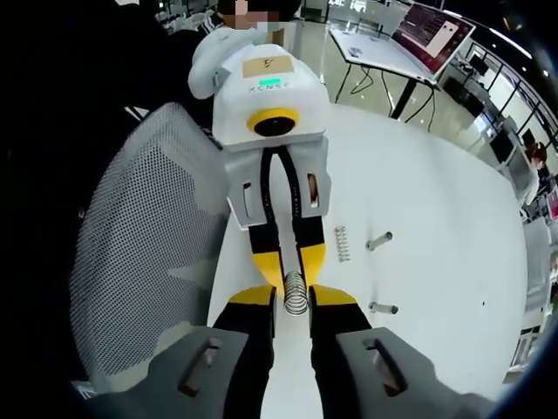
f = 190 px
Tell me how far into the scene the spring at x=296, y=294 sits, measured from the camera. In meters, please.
It's roughly 0.114 meters from the lens.

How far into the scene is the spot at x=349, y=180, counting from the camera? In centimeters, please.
The camera is 30.9 centimeters from the spot at x=349, y=180.

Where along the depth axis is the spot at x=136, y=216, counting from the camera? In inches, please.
I'd say 6.2 inches.

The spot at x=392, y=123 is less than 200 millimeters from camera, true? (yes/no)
No

